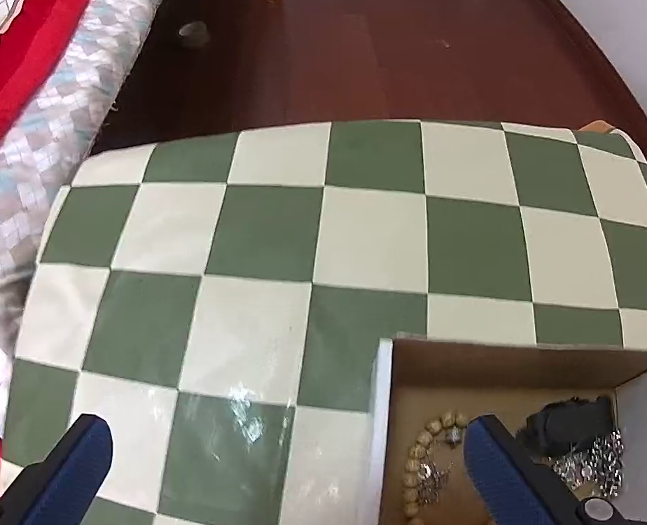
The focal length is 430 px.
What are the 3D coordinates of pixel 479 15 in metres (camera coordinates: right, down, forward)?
(0.542, -0.841, 1.215)

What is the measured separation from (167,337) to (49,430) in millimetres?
109

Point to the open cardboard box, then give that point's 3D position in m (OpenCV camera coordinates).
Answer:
(526, 377), at (0.117, 0.063, 0.219)

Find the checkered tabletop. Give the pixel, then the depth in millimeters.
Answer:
(282,236), 294 millimeters

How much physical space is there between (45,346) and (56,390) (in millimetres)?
37

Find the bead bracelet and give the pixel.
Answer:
[422,481]

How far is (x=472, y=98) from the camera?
99.8 centimetres

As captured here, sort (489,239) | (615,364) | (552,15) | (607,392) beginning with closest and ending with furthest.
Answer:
(615,364) < (607,392) < (489,239) < (552,15)

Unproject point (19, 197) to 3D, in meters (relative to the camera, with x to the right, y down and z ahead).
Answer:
(-0.283, -0.067, 0.328)

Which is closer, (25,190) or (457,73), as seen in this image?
(25,190)

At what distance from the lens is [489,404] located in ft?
0.768

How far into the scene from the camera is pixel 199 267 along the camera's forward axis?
286mm

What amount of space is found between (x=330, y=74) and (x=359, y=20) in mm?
310

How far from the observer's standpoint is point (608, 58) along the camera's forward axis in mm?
997

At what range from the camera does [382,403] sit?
17.2 cm

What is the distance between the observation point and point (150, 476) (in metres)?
0.219

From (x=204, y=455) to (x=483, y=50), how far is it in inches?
50.33

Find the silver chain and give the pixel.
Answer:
[596,458]

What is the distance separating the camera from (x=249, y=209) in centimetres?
30.7

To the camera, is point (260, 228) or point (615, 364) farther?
point (260, 228)

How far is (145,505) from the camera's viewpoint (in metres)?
0.210
